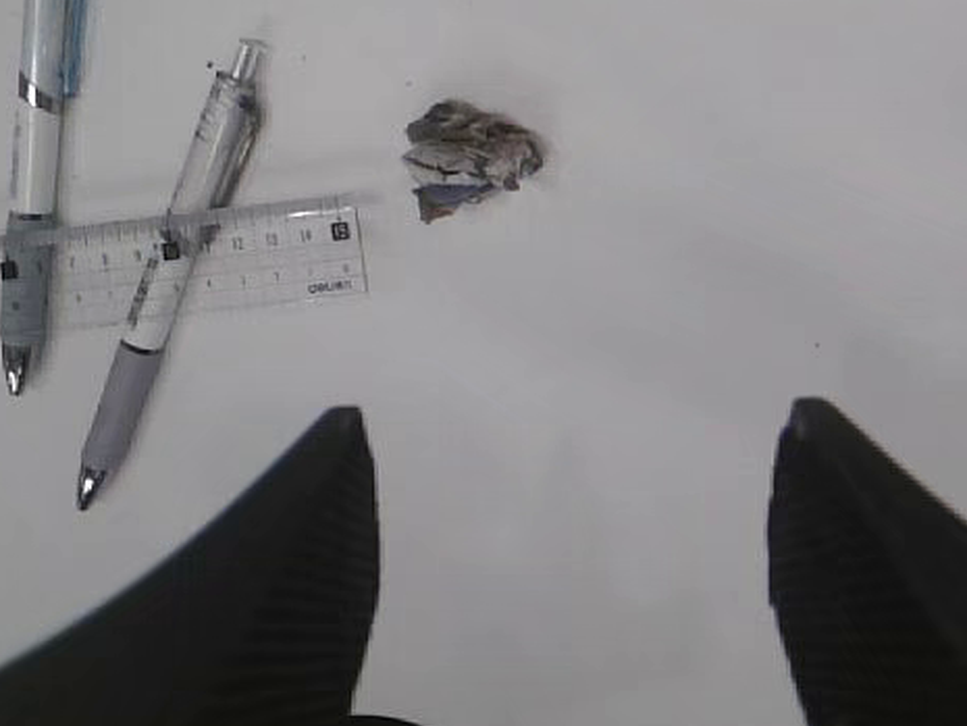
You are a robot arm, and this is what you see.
- Suppose you trimmed away the left half of the picture. Would most of the ruler at 283,256 remain?
- No.
- If I tell the robot to shift its gripper leftward in the camera frame, will that help it reach the ruler at 283,256?
- Yes.
